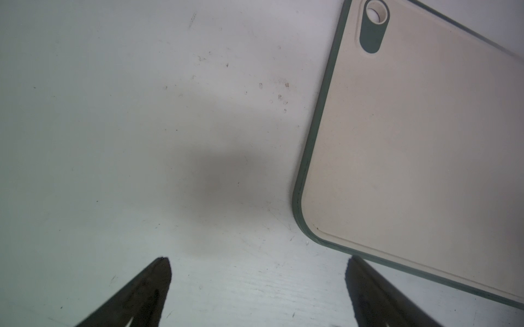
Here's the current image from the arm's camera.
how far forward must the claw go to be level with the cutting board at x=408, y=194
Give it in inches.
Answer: 3.7 in
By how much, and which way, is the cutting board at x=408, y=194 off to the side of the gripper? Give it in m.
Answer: 0.155 m right
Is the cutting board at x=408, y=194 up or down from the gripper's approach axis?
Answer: down
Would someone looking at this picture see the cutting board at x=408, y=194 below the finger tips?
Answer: no
